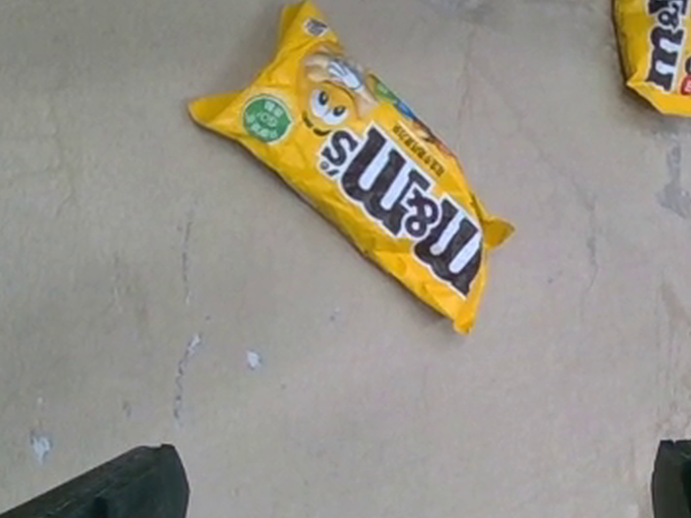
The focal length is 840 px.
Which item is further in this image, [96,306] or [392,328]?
[392,328]

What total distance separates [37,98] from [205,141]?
5.2 cm

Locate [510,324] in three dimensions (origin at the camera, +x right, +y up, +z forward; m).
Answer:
(0.072, -0.028, 0.354)

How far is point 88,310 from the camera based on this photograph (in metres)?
0.261

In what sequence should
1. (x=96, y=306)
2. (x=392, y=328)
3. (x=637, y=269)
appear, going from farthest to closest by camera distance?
(x=637, y=269), (x=392, y=328), (x=96, y=306)

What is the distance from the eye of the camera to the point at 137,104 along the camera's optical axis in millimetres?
283

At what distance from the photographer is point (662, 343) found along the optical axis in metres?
0.410

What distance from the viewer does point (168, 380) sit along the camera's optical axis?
0.268 metres

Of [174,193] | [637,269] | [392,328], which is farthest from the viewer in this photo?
[637,269]

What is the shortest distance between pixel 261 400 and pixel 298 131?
9.1 cm

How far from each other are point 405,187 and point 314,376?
7.6cm

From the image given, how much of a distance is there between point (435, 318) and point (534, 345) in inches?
2.23

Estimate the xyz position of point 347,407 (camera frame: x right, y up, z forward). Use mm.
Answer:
(1, -54, 302)

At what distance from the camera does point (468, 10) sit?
377mm

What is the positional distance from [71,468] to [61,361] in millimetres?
31

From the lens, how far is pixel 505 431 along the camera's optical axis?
34.0 cm

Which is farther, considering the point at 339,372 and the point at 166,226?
the point at 339,372

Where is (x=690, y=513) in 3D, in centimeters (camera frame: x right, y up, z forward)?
(5.6, -4.1, 12.7)

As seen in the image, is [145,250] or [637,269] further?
[637,269]

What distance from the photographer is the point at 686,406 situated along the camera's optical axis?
0.412m

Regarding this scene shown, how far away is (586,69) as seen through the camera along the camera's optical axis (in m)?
0.417

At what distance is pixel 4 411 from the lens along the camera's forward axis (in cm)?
24.2

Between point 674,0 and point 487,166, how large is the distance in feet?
0.522
